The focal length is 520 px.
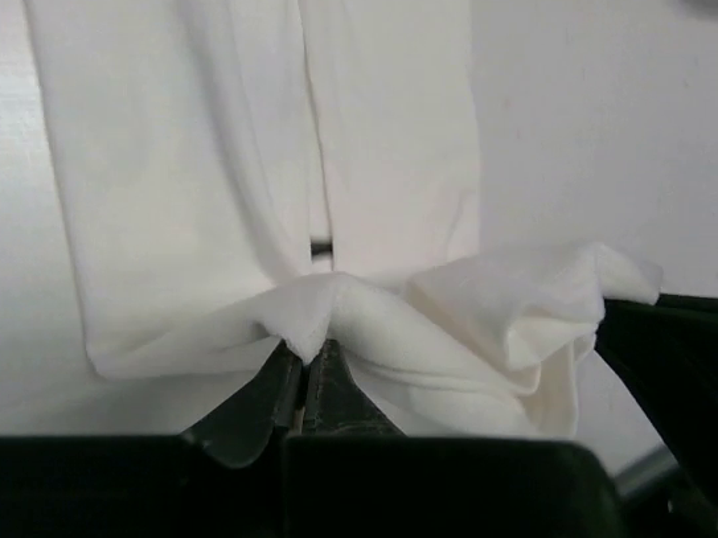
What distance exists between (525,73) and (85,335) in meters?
0.30

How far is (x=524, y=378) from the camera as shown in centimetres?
16.5

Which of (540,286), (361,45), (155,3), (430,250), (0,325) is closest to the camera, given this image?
(540,286)

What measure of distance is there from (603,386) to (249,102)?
0.34 meters

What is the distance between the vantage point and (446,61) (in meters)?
0.30

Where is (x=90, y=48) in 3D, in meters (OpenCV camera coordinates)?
(-0.109, -0.090, 0.208)

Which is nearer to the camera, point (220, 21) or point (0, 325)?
point (0, 325)

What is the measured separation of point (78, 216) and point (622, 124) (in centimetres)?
37.1

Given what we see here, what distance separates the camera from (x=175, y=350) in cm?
22.8

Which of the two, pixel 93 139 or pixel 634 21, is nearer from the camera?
pixel 93 139

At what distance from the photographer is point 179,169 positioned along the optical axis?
0.23 m

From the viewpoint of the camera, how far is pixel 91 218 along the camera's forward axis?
0.21 meters

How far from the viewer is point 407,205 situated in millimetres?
297

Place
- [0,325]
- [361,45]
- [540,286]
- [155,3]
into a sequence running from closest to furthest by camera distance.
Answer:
[540,286] → [0,325] → [155,3] → [361,45]

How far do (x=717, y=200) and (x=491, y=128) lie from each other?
0.912 ft

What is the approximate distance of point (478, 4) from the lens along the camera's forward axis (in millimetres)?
315

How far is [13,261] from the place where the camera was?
7.79 inches

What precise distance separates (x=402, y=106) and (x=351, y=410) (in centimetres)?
23.2

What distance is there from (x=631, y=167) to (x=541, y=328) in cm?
29.2

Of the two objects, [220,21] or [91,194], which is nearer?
[91,194]

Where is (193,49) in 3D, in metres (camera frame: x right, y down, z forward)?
(-0.073, -0.097, 0.230)

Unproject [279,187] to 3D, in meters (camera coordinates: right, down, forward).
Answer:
(-0.039, -0.040, 0.256)

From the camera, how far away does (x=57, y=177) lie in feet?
0.67
